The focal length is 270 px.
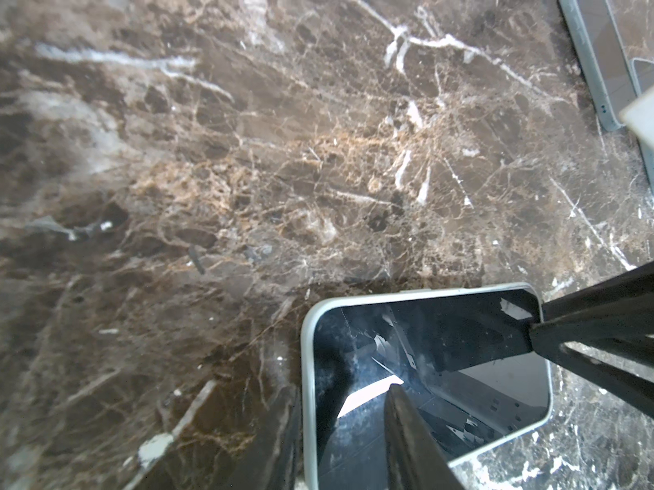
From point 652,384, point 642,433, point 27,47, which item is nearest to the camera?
point 27,47

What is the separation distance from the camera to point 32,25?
0.097 meters

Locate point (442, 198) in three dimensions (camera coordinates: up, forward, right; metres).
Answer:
(0.025, 0.157, 0.068)

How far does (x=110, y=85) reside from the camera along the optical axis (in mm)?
103

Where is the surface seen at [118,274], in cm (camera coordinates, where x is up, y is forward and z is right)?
(-0.9, 9.5, -6.9)

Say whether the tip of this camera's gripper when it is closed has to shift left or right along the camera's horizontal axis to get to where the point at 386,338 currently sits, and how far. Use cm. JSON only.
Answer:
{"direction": "right", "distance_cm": 2.1}

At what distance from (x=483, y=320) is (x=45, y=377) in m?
0.173

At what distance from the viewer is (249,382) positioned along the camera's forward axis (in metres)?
0.105

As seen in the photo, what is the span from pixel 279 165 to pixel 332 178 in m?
0.025

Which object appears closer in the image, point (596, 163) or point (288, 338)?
point (288, 338)

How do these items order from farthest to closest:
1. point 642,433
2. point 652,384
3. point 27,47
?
point 642,433 > point 652,384 > point 27,47

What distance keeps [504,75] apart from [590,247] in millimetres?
145

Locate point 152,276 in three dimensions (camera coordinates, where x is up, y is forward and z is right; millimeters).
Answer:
(-10, 99, -60)

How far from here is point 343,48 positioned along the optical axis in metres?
0.145

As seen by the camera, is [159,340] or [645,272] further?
[645,272]

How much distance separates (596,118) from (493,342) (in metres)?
0.258

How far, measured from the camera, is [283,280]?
0.379ft

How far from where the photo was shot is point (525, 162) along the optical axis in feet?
0.635

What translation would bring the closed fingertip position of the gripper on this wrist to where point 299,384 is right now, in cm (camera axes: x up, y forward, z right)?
(-0.2, 1.8, -1.5)

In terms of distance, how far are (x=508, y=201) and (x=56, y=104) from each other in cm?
22.9

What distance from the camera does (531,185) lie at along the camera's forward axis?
0.633 feet

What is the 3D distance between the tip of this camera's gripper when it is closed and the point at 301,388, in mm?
23

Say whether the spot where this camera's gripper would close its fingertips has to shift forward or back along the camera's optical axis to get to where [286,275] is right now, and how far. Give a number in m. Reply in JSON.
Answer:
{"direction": "forward", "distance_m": 0.022}

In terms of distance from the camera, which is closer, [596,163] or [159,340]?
[159,340]

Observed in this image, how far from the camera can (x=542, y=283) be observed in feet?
0.595

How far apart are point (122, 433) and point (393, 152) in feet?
0.506

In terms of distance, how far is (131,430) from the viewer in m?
0.091
